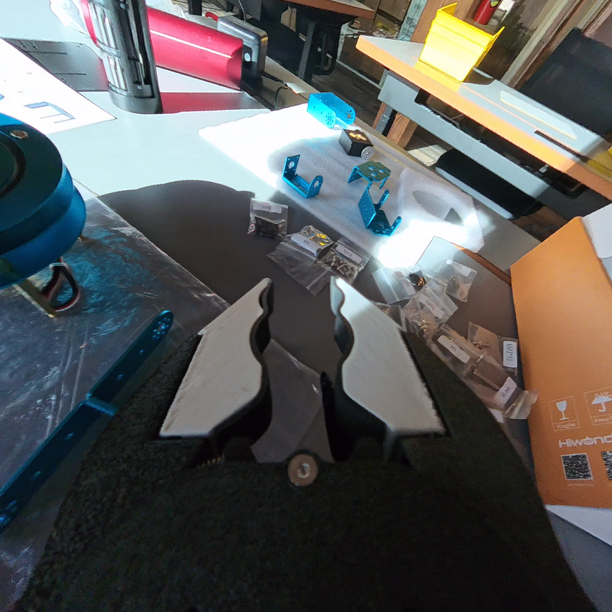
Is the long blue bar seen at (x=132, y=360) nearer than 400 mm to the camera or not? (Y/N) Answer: Y
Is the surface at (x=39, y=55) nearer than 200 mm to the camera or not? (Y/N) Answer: N
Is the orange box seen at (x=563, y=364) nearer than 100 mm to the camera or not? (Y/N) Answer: N
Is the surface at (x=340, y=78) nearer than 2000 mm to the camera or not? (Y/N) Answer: N
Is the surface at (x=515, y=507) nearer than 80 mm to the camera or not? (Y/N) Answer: Y
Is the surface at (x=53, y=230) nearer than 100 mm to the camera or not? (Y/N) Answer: N
